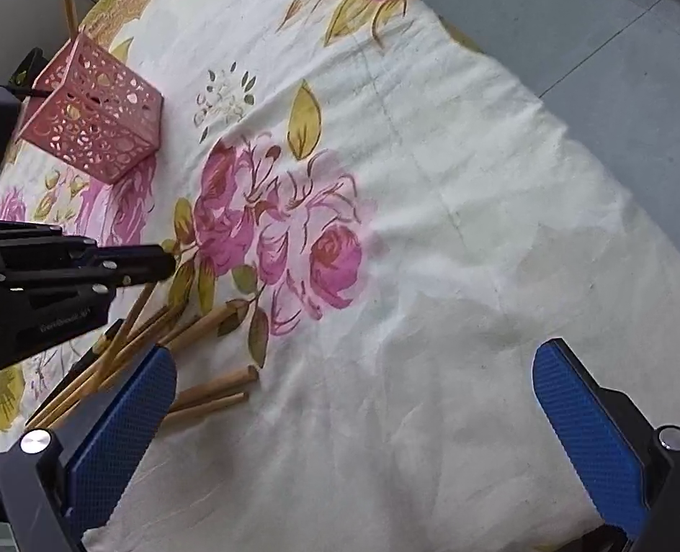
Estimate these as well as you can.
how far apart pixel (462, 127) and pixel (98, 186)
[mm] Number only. 323
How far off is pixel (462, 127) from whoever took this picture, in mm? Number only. 192
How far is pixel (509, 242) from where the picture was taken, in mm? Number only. 168
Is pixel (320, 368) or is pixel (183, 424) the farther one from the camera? pixel (183, 424)
